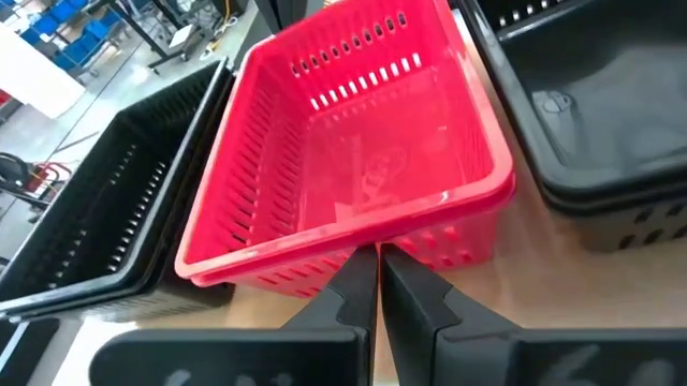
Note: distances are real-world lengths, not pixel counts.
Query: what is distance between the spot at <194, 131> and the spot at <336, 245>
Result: About 11.5 cm
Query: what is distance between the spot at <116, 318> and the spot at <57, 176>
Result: About 360.7 cm
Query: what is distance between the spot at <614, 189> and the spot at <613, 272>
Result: About 5.9 cm
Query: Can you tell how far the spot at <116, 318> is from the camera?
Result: About 19.8 cm
